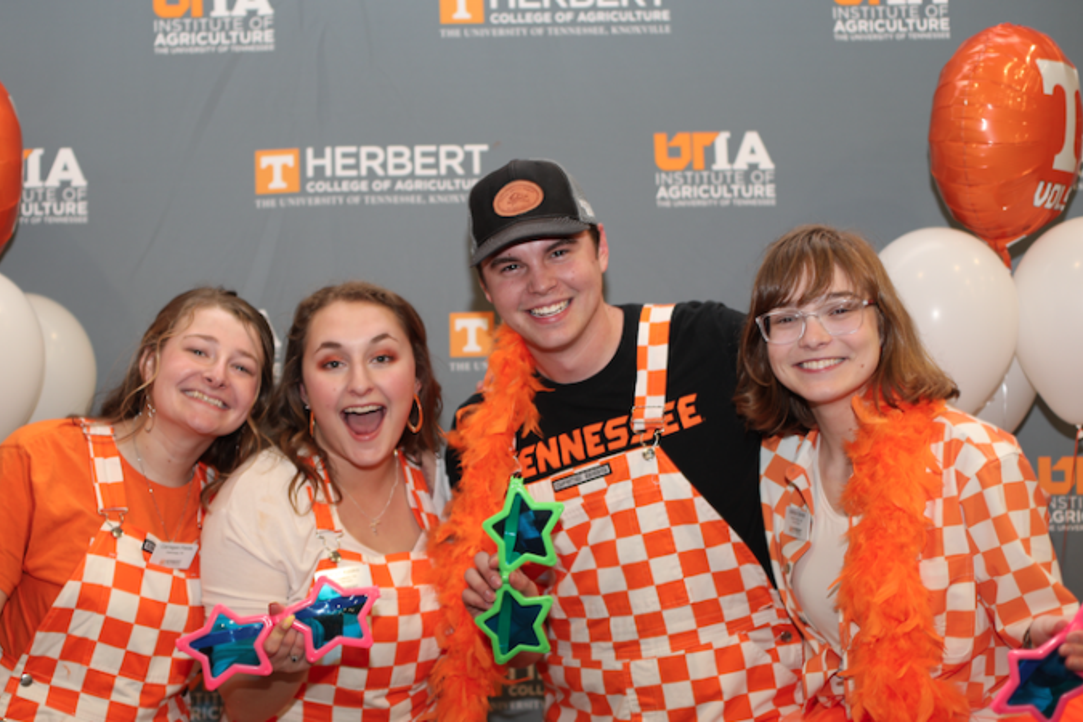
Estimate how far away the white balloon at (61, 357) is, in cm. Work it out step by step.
Edge pixels: (35, 293), (40, 421)
Real size ≈ 38.8 cm
Size in the image = √((40 - 35)² + (421 - 293)²) = 128 px
Focal length ≈ 770 px
Depth = focal length × real size / size in the image = 770 × 38.8 / 128 = 233.4 cm
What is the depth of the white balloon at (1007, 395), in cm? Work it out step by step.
Edge pixels: (1017, 359), (978, 417)
Real size ≈ 21.8 cm
Size in the image = √((1017 - 978)² + (417 - 359)²) = 70 px
Depth = focal length × real size / size in the image = 770 × 21.8 / 70 = 239.8 cm
